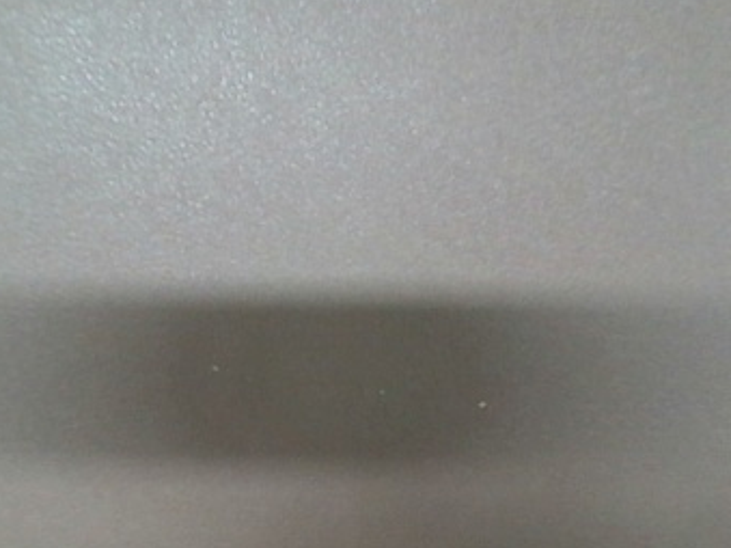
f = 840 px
distance camera to the surface at (395, 447)	15.3 centimetres
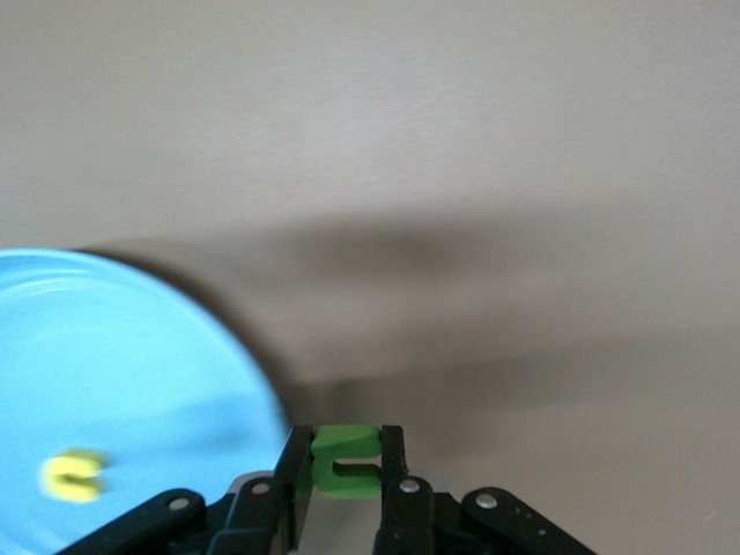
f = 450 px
distance camera to the yellow letter near (72, 478)	21.2 centimetres
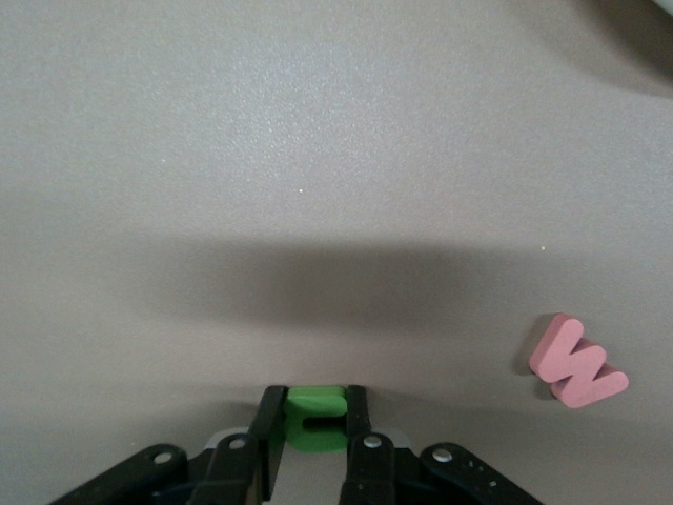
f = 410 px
distance camera to the surface at (343, 430)	15.4 centimetres
